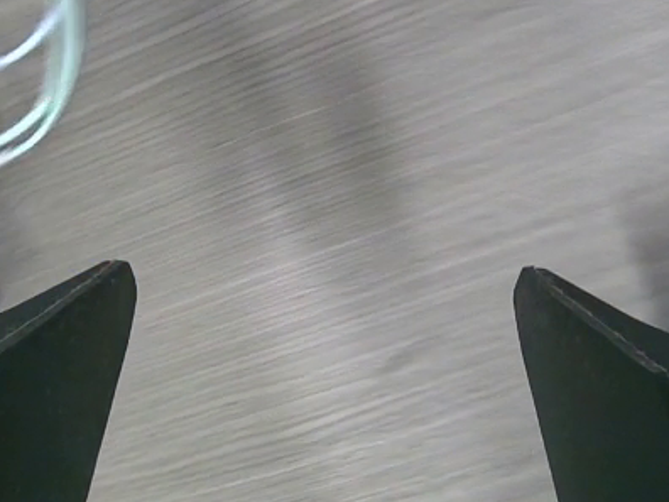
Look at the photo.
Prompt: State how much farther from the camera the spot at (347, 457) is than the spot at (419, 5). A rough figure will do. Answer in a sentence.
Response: It's 55 millimeters deeper.

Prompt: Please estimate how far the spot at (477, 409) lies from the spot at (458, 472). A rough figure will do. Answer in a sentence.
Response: It comes to 30 millimeters.

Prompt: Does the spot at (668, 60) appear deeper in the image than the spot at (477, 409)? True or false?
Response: false

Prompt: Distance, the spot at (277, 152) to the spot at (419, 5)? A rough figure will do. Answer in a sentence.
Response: I get 75 millimeters.

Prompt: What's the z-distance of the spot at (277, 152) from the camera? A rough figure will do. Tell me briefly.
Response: 252 millimeters from the camera.

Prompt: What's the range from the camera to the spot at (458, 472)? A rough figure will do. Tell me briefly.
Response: Estimated at 288 millimeters.

